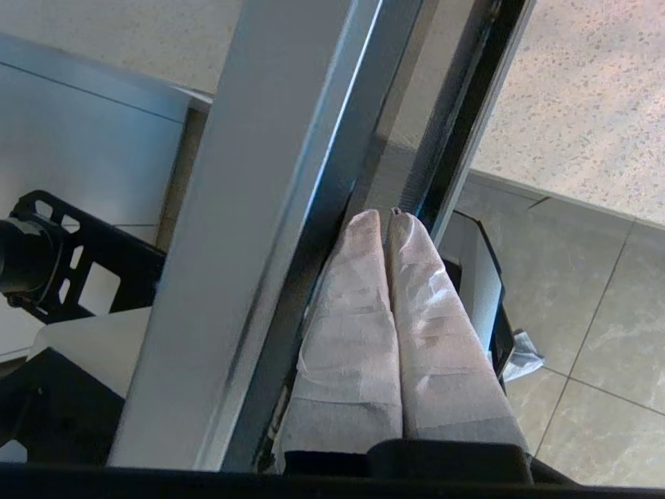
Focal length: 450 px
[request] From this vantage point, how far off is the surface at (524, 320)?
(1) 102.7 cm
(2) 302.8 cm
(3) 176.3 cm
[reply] (1) 102.7 cm
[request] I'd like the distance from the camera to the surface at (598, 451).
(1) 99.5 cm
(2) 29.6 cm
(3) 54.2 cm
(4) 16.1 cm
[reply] (1) 99.5 cm
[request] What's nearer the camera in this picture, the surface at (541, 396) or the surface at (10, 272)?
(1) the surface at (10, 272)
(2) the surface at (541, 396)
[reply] (1) the surface at (10, 272)
